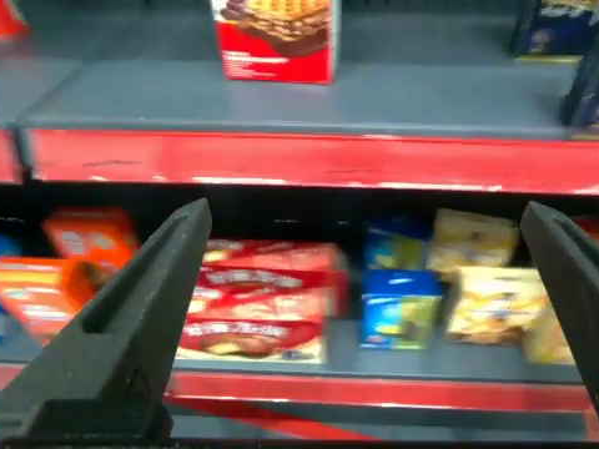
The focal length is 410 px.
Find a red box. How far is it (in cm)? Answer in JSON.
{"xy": [276, 33], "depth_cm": 35.0}
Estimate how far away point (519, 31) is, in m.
0.421
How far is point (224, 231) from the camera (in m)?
0.818
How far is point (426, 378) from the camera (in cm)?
68.4
